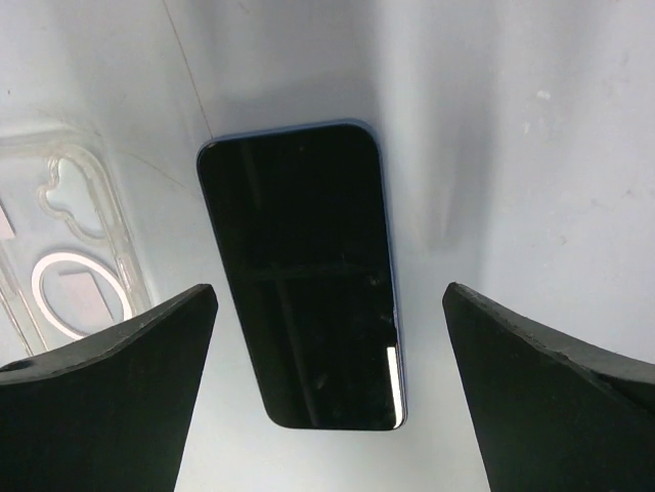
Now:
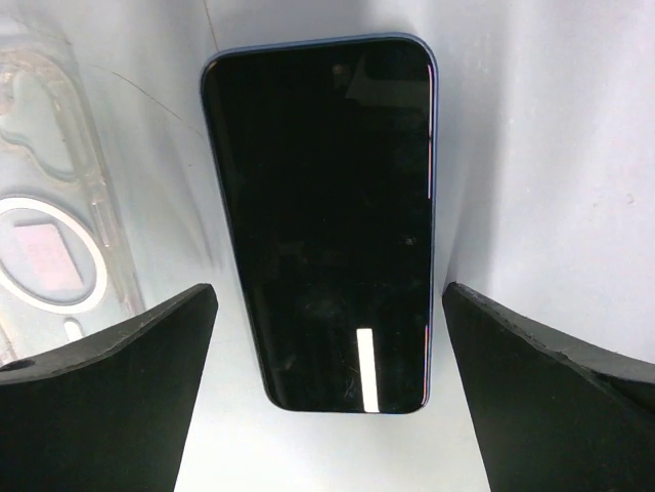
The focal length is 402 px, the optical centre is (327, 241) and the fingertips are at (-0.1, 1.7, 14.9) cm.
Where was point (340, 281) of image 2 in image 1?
[321, 316]
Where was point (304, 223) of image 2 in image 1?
[286, 269]
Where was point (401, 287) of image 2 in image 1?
[371, 321]
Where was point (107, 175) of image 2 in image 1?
[130, 234]
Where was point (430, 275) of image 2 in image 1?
[394, 308]
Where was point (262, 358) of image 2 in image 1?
[261, 380]
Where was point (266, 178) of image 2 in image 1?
[253, 234]
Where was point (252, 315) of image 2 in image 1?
[250, 344]
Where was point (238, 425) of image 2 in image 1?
[246, 441]
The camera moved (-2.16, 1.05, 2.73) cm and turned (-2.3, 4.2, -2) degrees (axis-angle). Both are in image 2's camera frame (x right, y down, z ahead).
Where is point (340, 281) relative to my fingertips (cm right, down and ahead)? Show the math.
In image 1: (321, 316)
Lens distortion: small
Without the rotation = (321, 316) rotated by (2.3, -4.2, 2) degrees = (289, 299)
Parallax in x = 289 - 340 = -51 px
Pixels from centre = 289 - 327 = -38 px
Depth = (focal length * move right - pixels from centre * move ahead) / parallax = (402 * (-2.16) - (-38) * 2.73) / (-51) = (-868.32 - (-103.74)) / (-51) = -764.58 / (-51) = 15.0 cm
Right of the camera = (x - centre x) * depth / focal length = (340 - 327) * 15.0 / 402 = 0.5 cm
Down from the camera = (y - centre y) * depth / focal length = (281 - 241) * 15.0 / 402 = 1.5 cm
From the fingertips = (right, down, depth) - fingertips = (0.5, 1.5, 15.0) - (-0.1, 1.7, 14.9) = (0.6, -0.2, 0.1) cm
Between the fingers? yes
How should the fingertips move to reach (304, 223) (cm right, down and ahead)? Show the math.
In image 1: (286, 269)
Lens distortion: small
Without the rotation = (286, 269) rotated by (2.3, -4.2, 2) degrees = (255, 251)
Parallax in x = 255 - 304 = -49 px
Pixels from centre = 255 - 327 = -72 px
Depth = (focal length * move right - pixels from centre * move ahead) / parallax = (402 * (-2.16) - (-72) * 2.73) / (-49) = (-868.32 - (-196.56)) / (-49) = -671.76 / (-49) = 13.7 cm
Right of the camera = (x - centre x) * depth / focal length = (304 - 327) * 13.7 / 402 = -0.8 cm
Down from the camera = (y - centre y) * depth / focal length = (223 - 241) * 13.7 / 402 = -0.6 cm
From the fingertips = (right, down, depth) - fingertips = (-0.8, -0.6, 13.7) - (-0.1, 1.7, 14.9) = (-0.7, -2.3, -1.2) cm
Between the fingers? no
